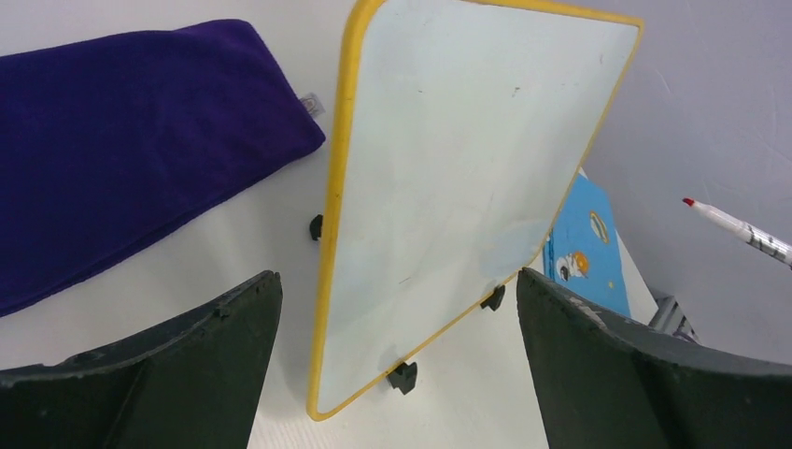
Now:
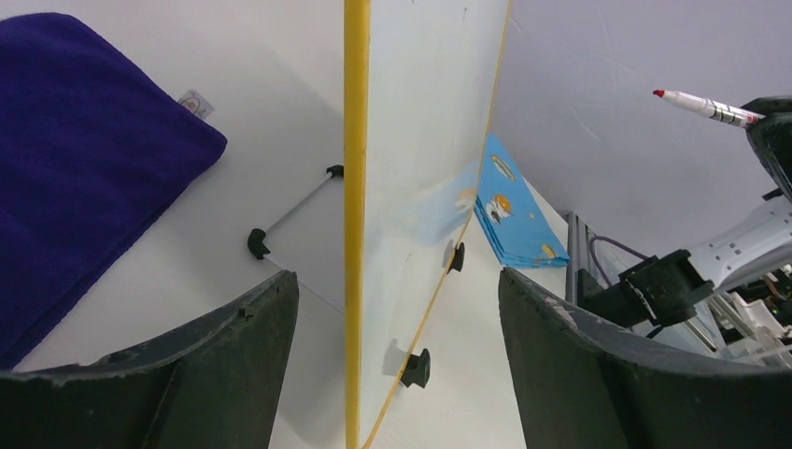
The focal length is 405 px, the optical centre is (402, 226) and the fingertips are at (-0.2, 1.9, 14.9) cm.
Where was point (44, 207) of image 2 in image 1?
[181, 158]
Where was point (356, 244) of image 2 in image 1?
[330, 243]
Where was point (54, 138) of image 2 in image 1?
[205, 112]
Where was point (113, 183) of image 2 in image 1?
[230, 152]
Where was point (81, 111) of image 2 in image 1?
[229, 95]
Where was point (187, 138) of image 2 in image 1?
[295, 130]
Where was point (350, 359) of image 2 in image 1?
[315, 338]
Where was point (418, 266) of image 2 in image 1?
[430, 284]
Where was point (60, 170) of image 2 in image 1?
[200, 135]
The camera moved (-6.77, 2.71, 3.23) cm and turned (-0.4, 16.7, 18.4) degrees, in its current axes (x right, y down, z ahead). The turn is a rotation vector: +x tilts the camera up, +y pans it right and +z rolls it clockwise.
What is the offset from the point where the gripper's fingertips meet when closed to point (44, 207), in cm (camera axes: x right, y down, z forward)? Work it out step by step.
In image 1: (181, 158)
Lens distortion: small
Corrected for the turn = (181, 158) rotated by (0.4, -16.7, -18.4) degrees = (-21, 252)
Shift in x = -21 − 44 = -65 px
Pixels from centre = -21 − 402 = -423 px
Depth = (focal length × move right − pixels from centre × move ahead) ÷ shift = (405 × (-6.77) − (-423) × 3.23) ÷ (-65) = (-2741.85 − (-1366.29)) ÷ (-65) = -1375.56 ÷ (-65) = 21.2 cm
Right of the camera ≈ -19.0 cm
Down from the camera ≈ -1.0 cm
From the fingertips = (right, down, depth) − fingertips = (-19.0, -1.0, 21.2) − (-0.2, 1.9, 14.9) = (-18.8, -2.9, 6.3) cm
If I closed now, would that point be between the fingertips? no
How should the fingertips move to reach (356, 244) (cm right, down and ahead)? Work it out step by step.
In image 1: (330, 243)
Lens distortion: small
Corrected for the turn = (330, 243) rotated by (0.4, -16.7, -18.4) degrees = (210, 286)
Shift in x = 210 − 356 = -146 px
Pixels from centre = 210 − 402 = -192 px
Depth = (focal length × move right − pixels from centre × move ahead) ÷ shift = (405 × (-6.77) − (-192) × 3.23) ÷ (-146) = (-2741.85 − (-620.16)) ÷ (-146) = -2121.69 ÷ (-146) = 14.5 cm
Right of the camera = (x − centre x) × depth ÷ focal length = (356 − 402) × 14.5 ÷ 405 = -1.6 cm
Down from the camera = (y − centre y) × depth ÷ focal length = (244 − 226) × 14.5 ÷ 405 = 0.6 cm
From the fingertips = (right, down, depth) − fingertips = (-1.6, 0.6, 14.5) − (-0.2, 1.9, 14.9) = (-1.4, -1.3, -0.4) cm
If I closed now, would that point be between the fingertips? maybe
